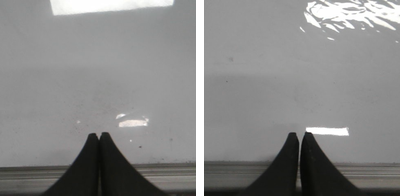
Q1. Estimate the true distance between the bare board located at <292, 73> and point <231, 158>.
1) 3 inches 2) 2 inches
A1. 1

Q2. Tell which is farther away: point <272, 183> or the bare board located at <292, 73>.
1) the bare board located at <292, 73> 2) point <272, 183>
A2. 1

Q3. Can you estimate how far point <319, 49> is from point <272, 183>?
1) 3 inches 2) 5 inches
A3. 2

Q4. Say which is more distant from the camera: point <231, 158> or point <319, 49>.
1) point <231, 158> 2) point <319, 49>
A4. 2

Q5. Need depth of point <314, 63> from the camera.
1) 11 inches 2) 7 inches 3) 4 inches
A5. 2

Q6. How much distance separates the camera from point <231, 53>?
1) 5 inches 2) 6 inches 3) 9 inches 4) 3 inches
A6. 2

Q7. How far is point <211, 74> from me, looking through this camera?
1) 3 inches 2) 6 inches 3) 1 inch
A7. 2

